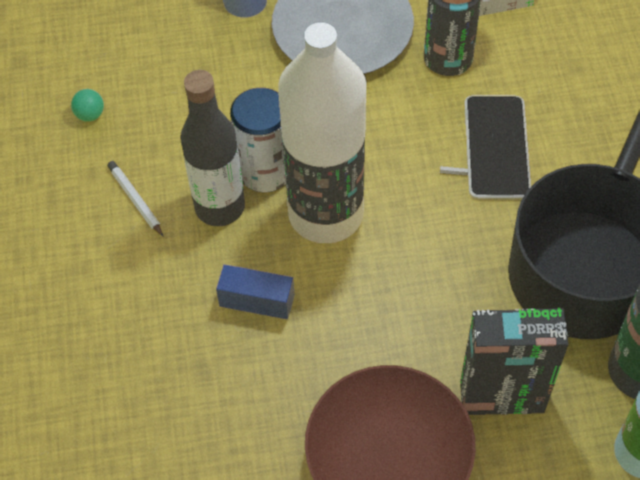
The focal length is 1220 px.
Estimate how far from the lens the phone at pixel (497, 147) is.
A. 1.5 metres
B. 3.6 metres
C. 2.3 metres
D. 0.9 metres
Answer: A
How long would a straight line from the block at pixel (255, 291) to the spot at pixel (461, 285) be?
A. 0.4 metres
B. 0.8 metres
C. 1.5 metres
D. 0.2 metres
Answer: D
Report the point-to-point distance between the spot at pixel (394, 443) and the plate at pixel (354, 24).
A. 0.6 metres
B. 0.3 metres
C. 0.9 metres
Answer: A
The pot at pixel (581, 243) is how far from the camera?
A. 1.4 metres
B. 0.4 metres
C. 0.8 metres
D. 0.2 metres
Answer: A
